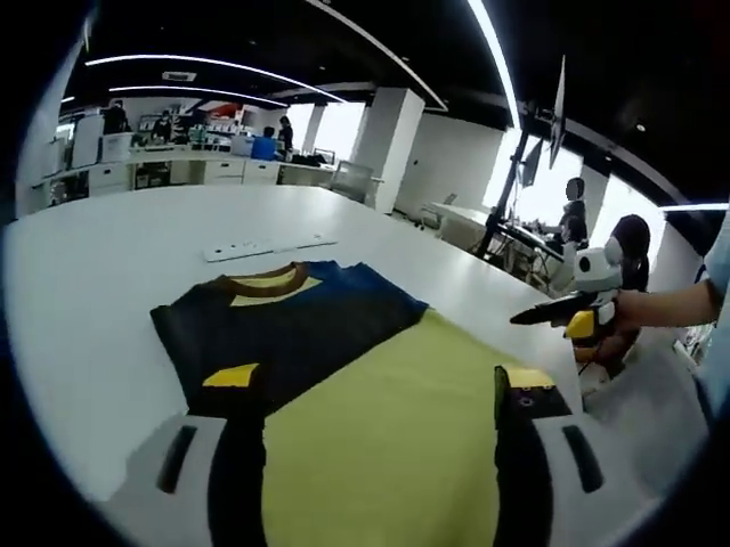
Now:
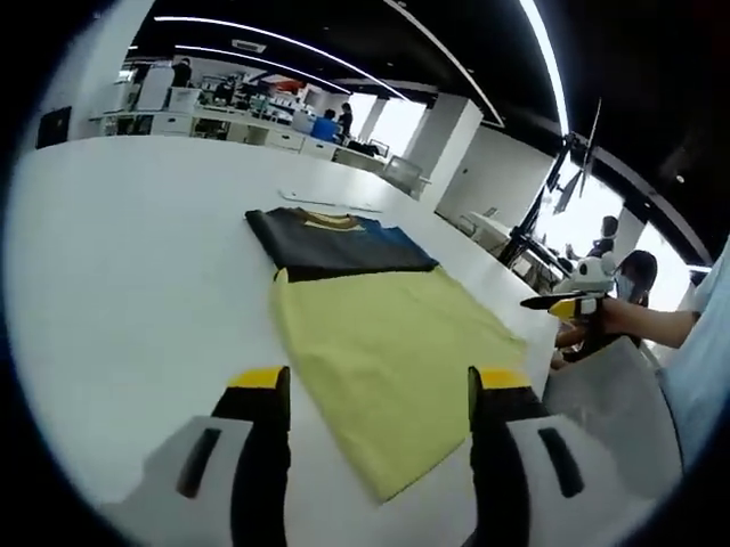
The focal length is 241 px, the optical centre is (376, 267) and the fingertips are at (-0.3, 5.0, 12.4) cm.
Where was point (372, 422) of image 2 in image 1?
out of view
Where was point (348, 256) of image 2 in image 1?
[302, 348]
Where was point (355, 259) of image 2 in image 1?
[312, 349]
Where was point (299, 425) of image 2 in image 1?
out of view
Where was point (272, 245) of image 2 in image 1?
[182, 366]
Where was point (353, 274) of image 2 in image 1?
[312, 380]
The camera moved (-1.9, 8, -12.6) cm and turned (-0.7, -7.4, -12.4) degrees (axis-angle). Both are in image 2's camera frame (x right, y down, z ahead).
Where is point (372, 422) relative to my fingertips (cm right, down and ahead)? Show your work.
Match in image 1: out of view, so can't triangulate
Depth by eye: about 16.1 cm
Right of the camera: about -0.4 cm
Down from the camera: about 12.2 cm
From the fingertips = (right, down, depth) - fingertips = (-0.4, 12.2, 16.1) - (-0.3, 5.0, 12.4) = (-0.1, 7.2, 3.7) cm
Is that point where the fingertips would close? no
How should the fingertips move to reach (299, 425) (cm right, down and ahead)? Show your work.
Match in image 1: out of view, so can't triangulate
Depth by eye: about 13.5 cm
Right of the camera: about -5.4 cm
Down from the camera: about 11.1 cm
From the fingertips = (right, down, depth) - fingertips = (-5.4, 11.1, 13.5) - (-0.3, 5.0, 12.4) = (-5.1, 6.1, 1.1) cm
Is that point where the fingertips would close? no
